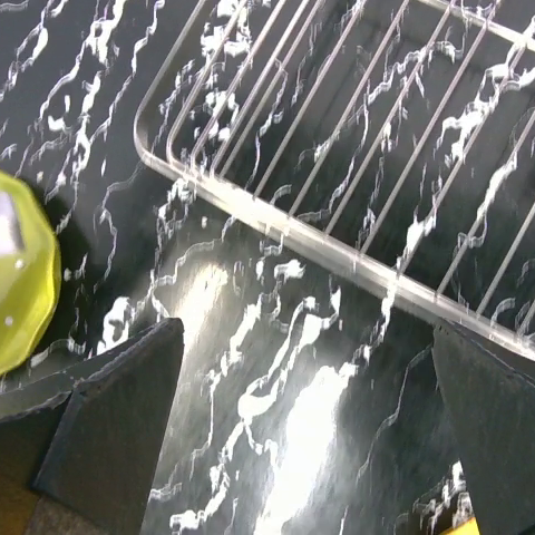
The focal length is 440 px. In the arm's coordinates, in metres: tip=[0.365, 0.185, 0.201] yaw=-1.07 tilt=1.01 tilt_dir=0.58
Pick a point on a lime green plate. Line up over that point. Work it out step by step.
Lime green plate: pixel (8, 294)
Where the gripper would land: (338, 330)
Offset right in the picture ≈ -0.277 m
Offset up in the picture ≈ 0.031 m
Picture right, in the arm's axes = (cos(yaw), sin(yaw)) = (cos(-1.07), sin(-1.07)) = (0.480, -0.877)
Picture up, in the arm's axes = (-sin(yaw), cos(yaw)) = (0.877, 0.480)
Move = offset right × picture right + offset up × picture up = -0.277 × (0.480, -0.877) + 0.031 × (0.877, 0.480) = (-0.106, 0.258) m
New position = tip + move = (0.365, 0.185) + (-0.106, 0.258) = (0.259, 0.443) m
Length of the move = √((-0.106)² + 0.258²) = 0.279 m
Already lined up (within 0.02 m)? 0.279 ≥ 0.02, so no
